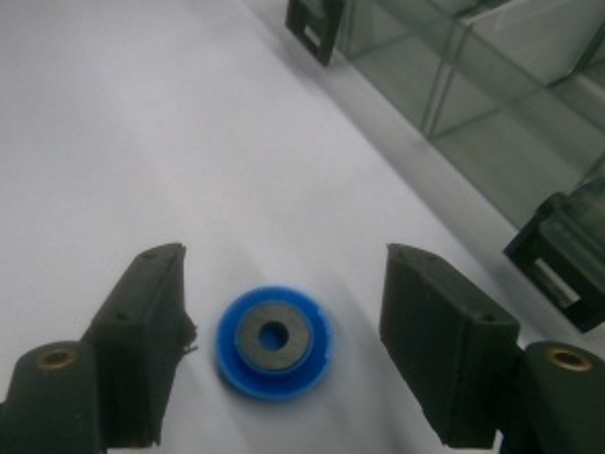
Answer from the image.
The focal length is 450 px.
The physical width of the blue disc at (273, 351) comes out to 2.8cm.
